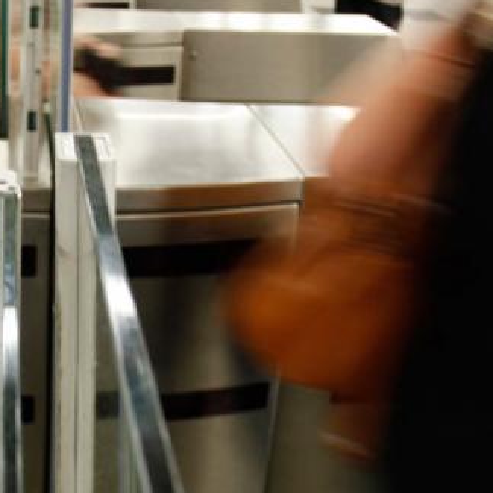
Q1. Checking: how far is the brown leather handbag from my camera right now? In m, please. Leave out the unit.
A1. 1.62

